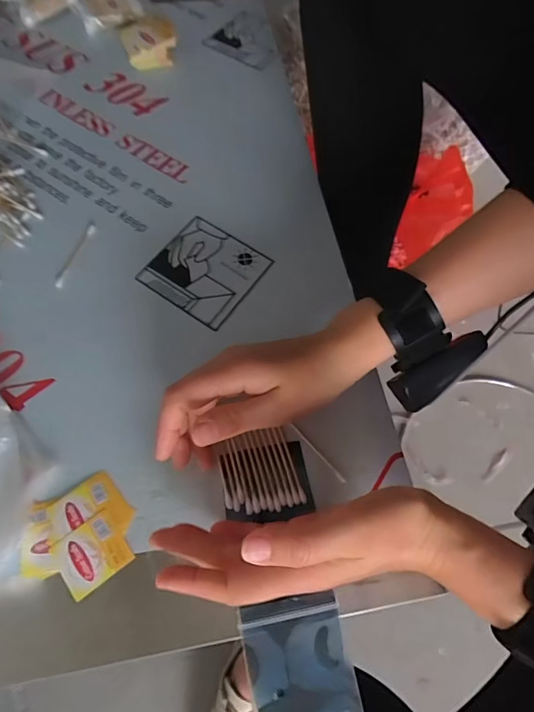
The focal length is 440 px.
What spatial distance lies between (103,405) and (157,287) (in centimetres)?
11.2

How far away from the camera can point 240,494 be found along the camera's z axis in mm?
306

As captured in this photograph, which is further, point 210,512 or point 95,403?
point 95,403

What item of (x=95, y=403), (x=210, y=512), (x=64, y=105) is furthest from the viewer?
(x=64, y=105)

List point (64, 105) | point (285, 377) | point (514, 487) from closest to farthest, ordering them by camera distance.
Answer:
point (285, 377) < point (64, 105) < point (514, 487)

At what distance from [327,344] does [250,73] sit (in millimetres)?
417

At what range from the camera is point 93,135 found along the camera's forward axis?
1.543 feet

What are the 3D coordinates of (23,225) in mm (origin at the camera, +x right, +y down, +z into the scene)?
(-228, -122, 411)

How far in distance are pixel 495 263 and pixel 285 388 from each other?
15.2cm

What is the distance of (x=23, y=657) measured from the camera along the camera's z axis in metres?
0.271

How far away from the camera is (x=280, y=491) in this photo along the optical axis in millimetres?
308

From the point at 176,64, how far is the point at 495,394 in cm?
72.7

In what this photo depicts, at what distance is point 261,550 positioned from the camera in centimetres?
20.8

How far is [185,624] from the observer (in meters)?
0.276

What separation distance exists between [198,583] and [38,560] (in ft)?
0.406

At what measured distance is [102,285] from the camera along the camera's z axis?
0.386 meters

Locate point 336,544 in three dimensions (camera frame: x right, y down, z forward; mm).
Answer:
(33, 90, 210)

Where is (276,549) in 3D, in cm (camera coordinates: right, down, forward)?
(0.5, 9.2, 20.7)

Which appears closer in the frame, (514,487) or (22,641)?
(22,641)

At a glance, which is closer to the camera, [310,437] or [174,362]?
[310,437]

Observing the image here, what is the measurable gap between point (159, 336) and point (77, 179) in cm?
20.4

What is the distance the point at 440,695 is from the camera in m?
0.623

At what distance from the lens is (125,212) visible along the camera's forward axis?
422 millimetres
